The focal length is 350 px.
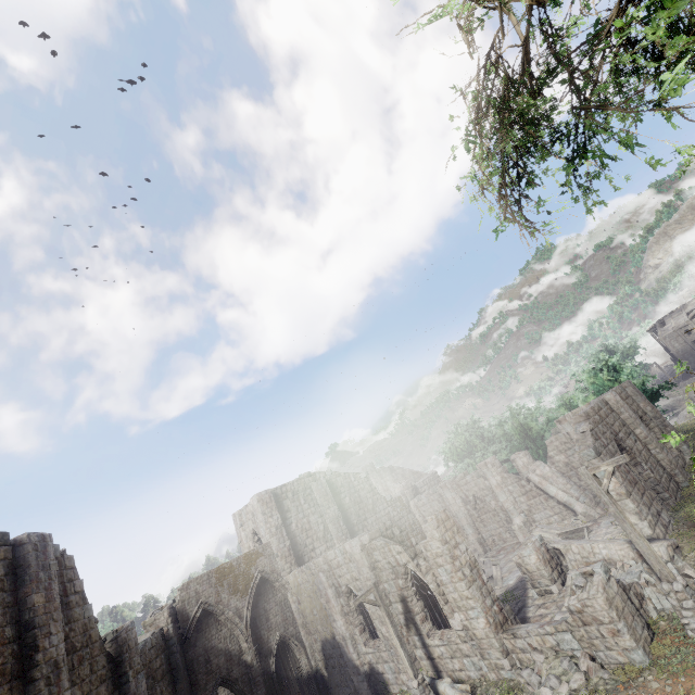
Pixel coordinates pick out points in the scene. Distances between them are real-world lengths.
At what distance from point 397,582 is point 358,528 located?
13.8 metres

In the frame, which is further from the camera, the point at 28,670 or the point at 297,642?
the point at 297,642

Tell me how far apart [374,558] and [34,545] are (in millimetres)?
14133

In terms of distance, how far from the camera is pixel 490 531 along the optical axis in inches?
1126

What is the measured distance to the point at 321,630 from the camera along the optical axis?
21859mm

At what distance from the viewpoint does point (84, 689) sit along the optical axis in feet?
40.7

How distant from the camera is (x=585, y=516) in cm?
2255

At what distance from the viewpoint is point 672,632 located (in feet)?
33.3

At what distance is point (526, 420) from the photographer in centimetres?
3525

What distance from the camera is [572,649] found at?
442 inches

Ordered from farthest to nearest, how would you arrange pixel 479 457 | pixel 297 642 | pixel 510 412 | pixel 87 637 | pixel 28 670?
pixel 479 457
pixel 510 412
pixel 297 642
pixel 87 637
pixel 28 670

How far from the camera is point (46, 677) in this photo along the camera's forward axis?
35.0 feet

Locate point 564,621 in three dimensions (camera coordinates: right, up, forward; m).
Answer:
(7.09, -8.98, 11.38)

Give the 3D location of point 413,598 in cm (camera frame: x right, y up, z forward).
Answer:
(310, -1186, 1639)

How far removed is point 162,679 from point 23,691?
9.14 m

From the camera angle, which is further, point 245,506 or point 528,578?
point 245,506

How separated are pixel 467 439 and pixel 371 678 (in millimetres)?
31906

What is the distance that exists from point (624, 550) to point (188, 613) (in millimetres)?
22562

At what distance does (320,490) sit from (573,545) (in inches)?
745

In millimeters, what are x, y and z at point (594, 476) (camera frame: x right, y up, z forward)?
(8159, -4250, 11477)

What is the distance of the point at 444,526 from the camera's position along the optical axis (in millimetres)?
14898

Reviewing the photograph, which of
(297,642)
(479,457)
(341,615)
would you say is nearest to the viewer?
(341,615)

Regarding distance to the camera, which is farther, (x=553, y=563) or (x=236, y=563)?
(x=236, y=563)
